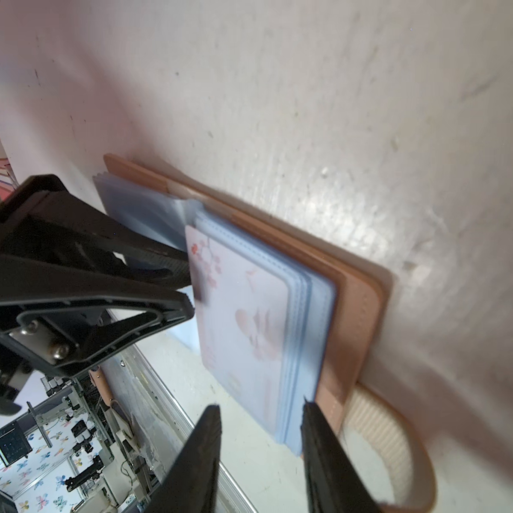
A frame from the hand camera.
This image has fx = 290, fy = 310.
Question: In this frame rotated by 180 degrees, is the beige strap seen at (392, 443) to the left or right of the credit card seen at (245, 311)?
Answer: left

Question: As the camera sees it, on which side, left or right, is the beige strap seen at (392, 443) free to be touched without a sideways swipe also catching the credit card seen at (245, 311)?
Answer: right

